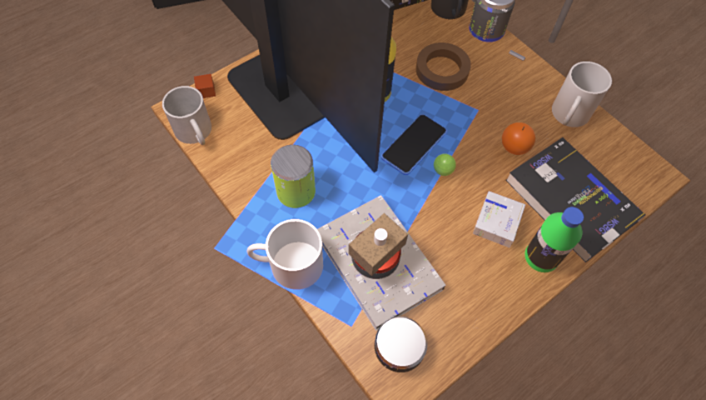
1. Tell me the distance from the camera to point (282,337). [centimeters]
181.2
2. Tell me the distance from the camera to point (405,151). [centimeters]
112.6
3. Tell me the distance from the camera to the can at pixel (293,176). [centimeters]
97.5
4. Tell me the distance from the camera to the cap at pixel (380,237). [centimeters]
90.8
5. Tell me the distance from the camera to point (261,285). [centimeters]
189.4
6. Tell me the distance from the camera to the phone at pixel (414,144). [centimeters]
113.4
7. Find the distance between the mug at pixel (186,106) and the camera. [centimeters]
114.4
